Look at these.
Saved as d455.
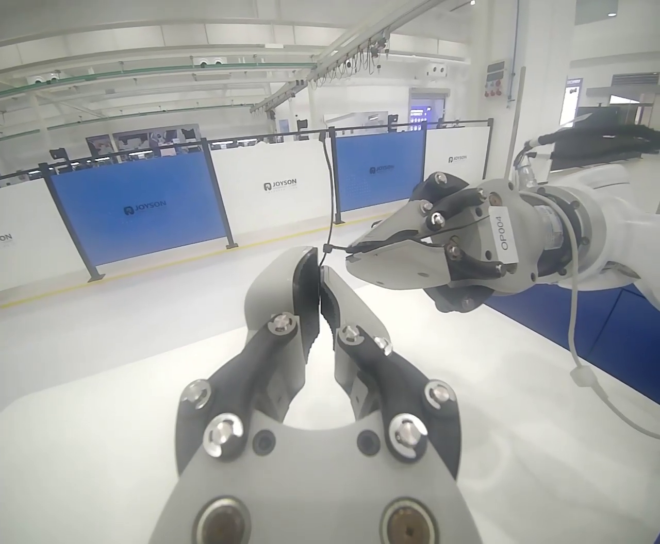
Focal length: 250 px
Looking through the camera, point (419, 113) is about 470 cm away.
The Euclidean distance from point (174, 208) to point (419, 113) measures 474 cm.
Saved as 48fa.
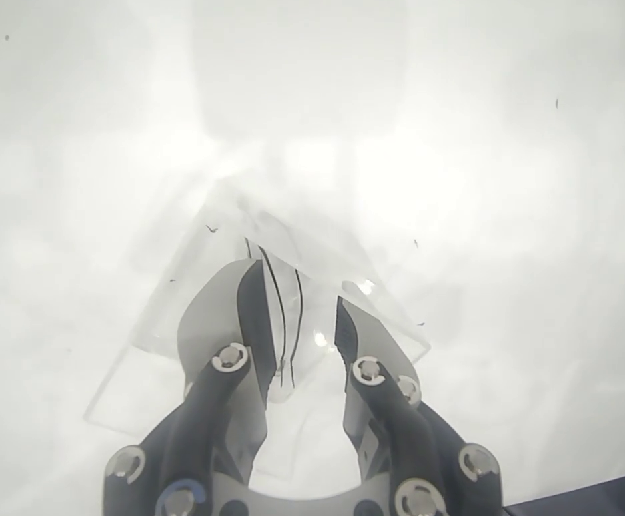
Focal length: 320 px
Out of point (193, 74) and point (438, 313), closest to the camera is point (193, 74).
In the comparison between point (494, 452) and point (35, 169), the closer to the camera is point (35, 169).
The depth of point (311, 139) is 13 cm.
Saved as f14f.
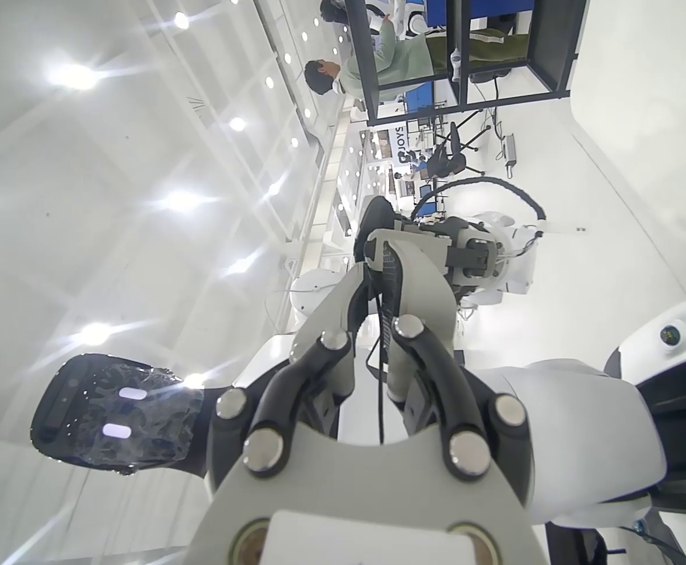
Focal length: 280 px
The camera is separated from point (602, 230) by 127 cm.
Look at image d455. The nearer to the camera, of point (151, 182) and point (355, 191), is point (151, 182).
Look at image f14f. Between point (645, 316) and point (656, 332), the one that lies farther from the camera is point (645, 316).
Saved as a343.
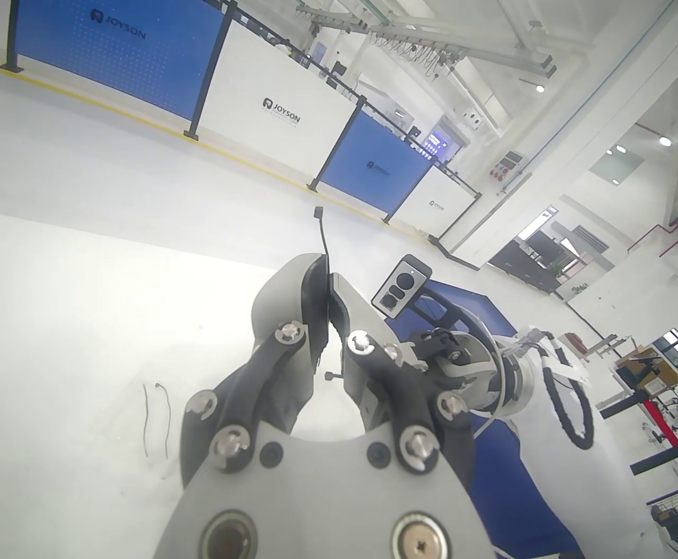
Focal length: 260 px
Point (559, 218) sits 544 cm from the camera.
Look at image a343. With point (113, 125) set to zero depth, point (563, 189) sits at 223 cm.
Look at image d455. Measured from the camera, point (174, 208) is 273 cm away.
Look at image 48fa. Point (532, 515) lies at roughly 47 cm from the camera.
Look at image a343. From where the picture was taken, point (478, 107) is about 472 cm away.
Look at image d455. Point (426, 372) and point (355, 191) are 340 cm apart.
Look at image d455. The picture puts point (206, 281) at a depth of 241 cm.
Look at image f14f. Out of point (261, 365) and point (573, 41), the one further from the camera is point (573, 41).
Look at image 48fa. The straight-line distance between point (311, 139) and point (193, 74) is 5 cm.
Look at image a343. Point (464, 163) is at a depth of 485 cm.
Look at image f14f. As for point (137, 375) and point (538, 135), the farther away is point (538, 135).
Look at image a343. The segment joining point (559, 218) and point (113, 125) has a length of 779 cm.
